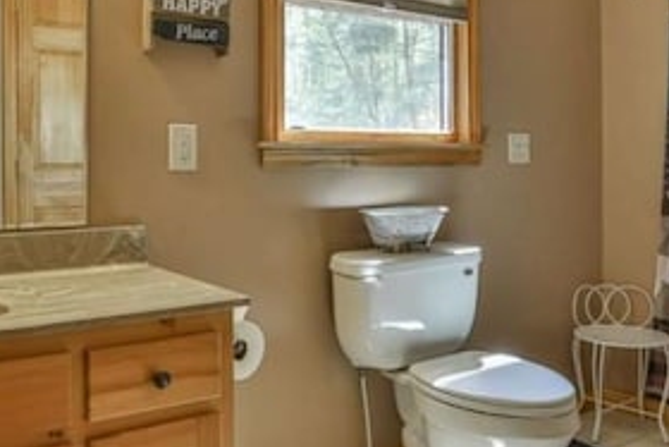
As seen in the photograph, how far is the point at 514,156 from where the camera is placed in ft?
9.22

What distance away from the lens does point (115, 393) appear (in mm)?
1442

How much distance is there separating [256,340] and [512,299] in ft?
4.20

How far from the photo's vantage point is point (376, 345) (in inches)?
88.3

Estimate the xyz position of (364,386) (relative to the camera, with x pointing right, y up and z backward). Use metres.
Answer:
(0.09, -0.51, -2.44)

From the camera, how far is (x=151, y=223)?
1990mm

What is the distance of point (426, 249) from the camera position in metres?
2.37

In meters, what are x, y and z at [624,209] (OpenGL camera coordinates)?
(1.20, 0.07, -3.10)

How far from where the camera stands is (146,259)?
197 centimetres

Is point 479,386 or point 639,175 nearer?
point 479,386

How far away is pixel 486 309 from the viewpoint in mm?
2762

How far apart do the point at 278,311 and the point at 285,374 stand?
0.63 feet

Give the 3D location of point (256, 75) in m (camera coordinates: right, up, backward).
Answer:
(-0.23, 0.44, -2.13)

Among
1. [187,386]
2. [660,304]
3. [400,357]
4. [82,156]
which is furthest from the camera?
[660,304]

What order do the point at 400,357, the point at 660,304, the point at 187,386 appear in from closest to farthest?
the point at 187,386
the point at 400,357
the point at 660,304

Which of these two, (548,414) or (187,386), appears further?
(548,414)

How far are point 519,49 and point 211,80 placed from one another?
4.29 ft

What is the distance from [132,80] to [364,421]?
132 centimetres

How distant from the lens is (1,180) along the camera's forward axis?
5.83 feet

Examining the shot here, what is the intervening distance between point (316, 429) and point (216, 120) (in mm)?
1010

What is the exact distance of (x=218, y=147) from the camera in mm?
2088

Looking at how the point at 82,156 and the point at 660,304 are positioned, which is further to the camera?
the point at 660,304

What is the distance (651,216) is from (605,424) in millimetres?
834
